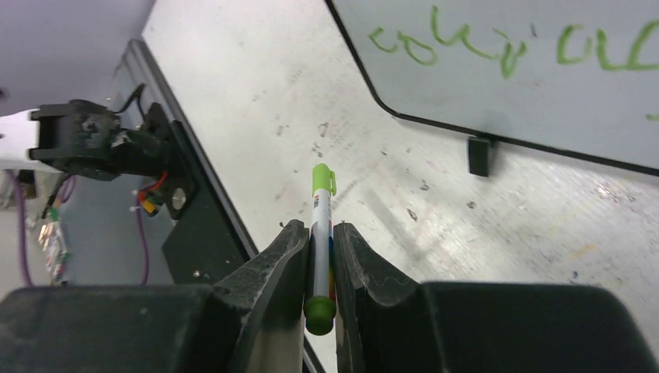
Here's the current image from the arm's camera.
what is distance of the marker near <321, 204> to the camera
The camera is 6.7 inches from the marker near <321, 204>.
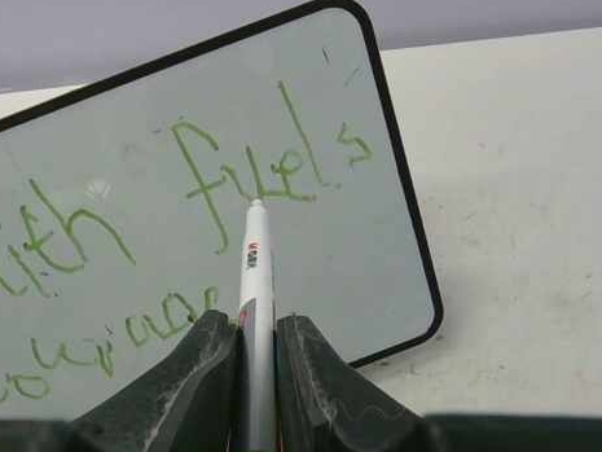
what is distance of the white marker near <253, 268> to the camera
The camera is 6.6 inches from the white marker near <253, 268>.
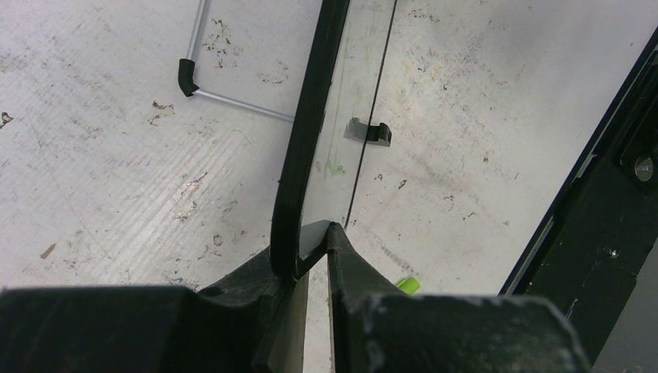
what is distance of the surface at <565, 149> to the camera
The camera is 14.3 inches from the surface at <565, 149>.
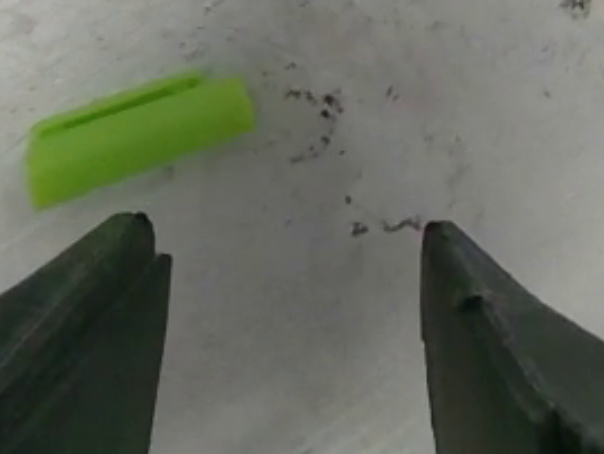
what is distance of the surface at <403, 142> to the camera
The camera is 7.5 inches from the surface at <403, 142>.
